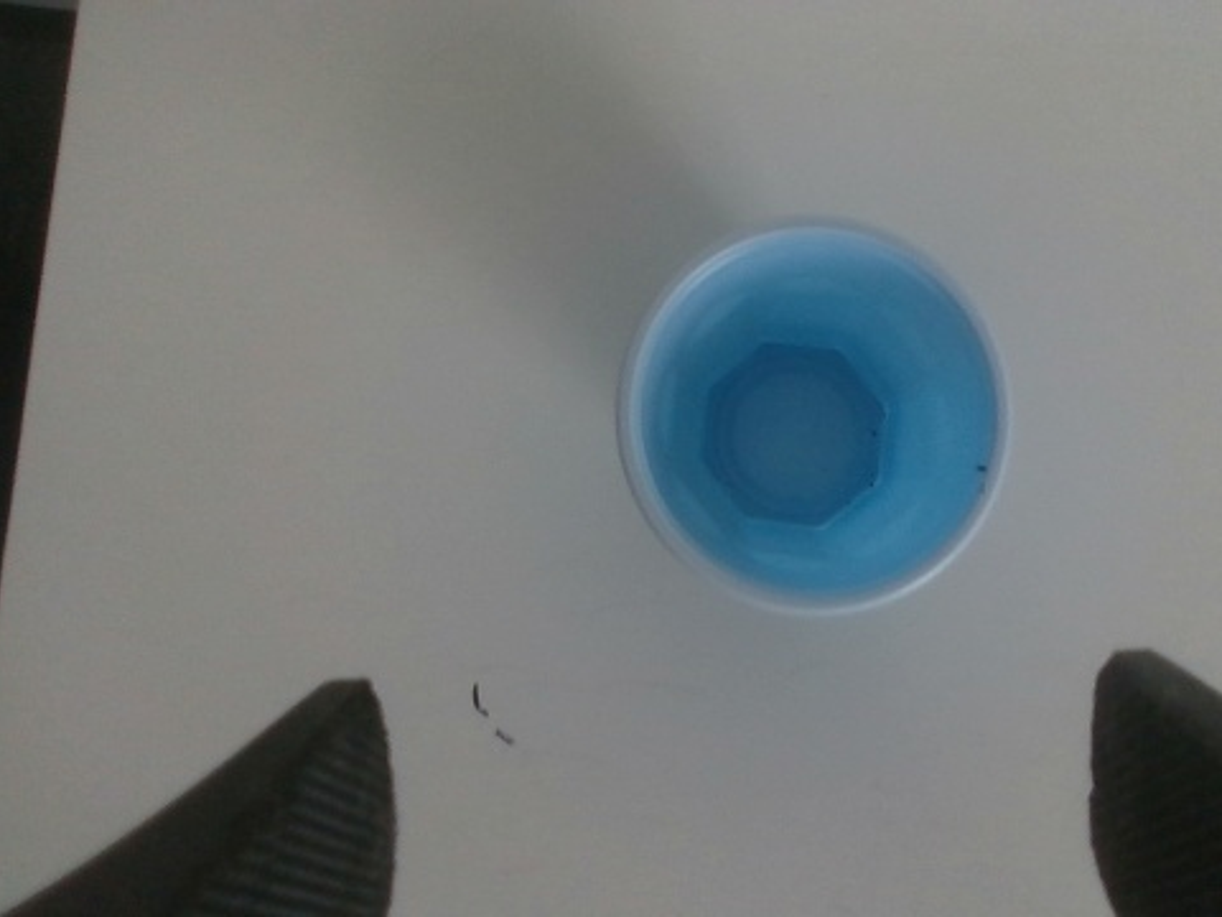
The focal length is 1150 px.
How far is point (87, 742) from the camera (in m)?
0.281
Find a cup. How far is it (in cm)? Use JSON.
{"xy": [810, 403], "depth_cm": 28.3}
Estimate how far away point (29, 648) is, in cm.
28.2
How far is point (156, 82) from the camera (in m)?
0.291
